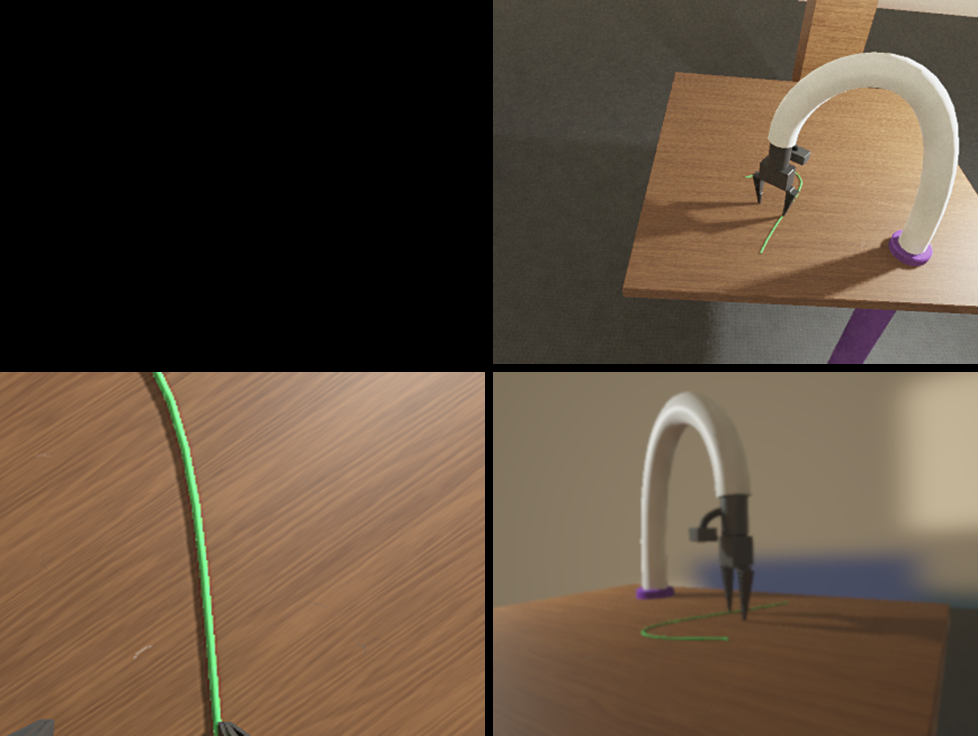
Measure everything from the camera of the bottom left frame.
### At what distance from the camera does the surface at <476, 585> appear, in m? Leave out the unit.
0.161

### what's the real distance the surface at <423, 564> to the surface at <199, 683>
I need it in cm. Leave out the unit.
10.2

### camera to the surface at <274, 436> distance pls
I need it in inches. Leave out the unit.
5.7

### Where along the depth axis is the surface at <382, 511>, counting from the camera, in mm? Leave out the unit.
153

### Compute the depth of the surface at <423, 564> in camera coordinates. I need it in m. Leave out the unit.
0.155

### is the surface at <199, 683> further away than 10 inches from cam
no

